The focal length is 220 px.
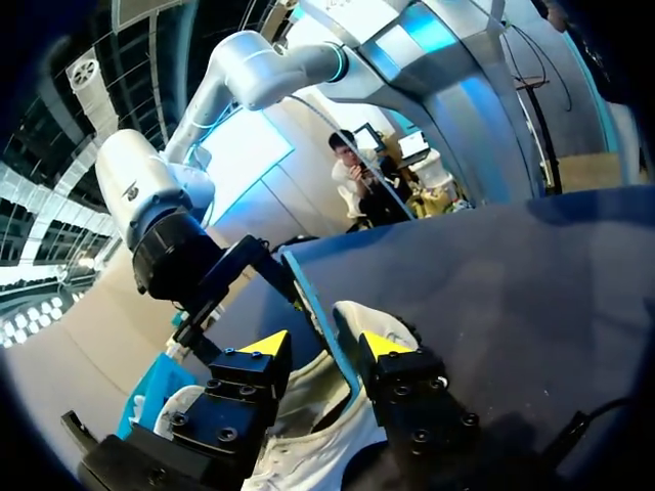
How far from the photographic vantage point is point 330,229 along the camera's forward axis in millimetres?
2261

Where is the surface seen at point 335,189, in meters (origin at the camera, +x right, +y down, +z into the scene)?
(0.098, -0.642, 2.240)

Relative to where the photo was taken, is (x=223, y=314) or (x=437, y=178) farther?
(x=437, y=178)

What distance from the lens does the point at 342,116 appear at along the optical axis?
7.705 ft

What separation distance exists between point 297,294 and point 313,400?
0.358 ft

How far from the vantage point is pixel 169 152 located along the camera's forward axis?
0.447 m

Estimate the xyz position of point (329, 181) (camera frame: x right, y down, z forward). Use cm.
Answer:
(3.3, -72.7, 221.8)

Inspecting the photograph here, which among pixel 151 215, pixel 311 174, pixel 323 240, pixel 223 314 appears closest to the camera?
pixel 151 215

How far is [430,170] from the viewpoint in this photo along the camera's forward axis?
5.323ft

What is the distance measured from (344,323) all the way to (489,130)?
23.50 inches

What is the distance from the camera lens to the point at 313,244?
755 millimetres

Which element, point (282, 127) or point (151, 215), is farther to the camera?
point (282, 127)

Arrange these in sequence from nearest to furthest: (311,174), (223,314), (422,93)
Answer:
(422,93) → (223,314) → (311,174)

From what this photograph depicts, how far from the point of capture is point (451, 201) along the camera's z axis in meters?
1.623

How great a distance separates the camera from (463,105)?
36.9 cm

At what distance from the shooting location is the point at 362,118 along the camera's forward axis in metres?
2.290

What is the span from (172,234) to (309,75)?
44.1 centimetres

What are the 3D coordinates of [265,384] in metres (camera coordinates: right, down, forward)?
(-0.024, 0.053, 0.071)

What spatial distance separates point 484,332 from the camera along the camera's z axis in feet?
0.529

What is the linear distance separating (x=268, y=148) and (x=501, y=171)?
1.665 meters

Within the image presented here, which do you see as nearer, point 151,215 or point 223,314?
point 151,215

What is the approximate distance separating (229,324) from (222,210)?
1.419 meters

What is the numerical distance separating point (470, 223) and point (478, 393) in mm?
262
